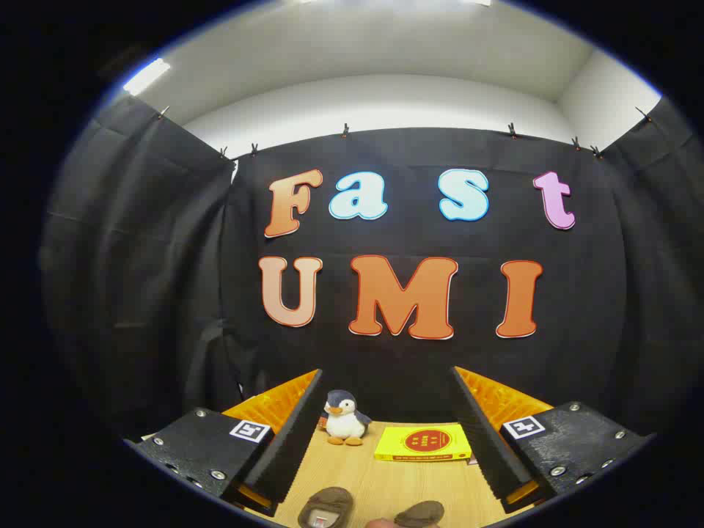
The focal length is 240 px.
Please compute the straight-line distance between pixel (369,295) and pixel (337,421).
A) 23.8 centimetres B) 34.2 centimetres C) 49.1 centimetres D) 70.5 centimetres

C

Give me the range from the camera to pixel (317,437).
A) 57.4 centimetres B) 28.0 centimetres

A

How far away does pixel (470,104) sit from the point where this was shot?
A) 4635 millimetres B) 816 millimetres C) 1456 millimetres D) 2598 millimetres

B

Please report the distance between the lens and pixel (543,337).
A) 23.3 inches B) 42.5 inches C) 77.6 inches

A

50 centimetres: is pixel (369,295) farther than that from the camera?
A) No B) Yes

B

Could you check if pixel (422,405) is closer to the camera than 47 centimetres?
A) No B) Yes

A

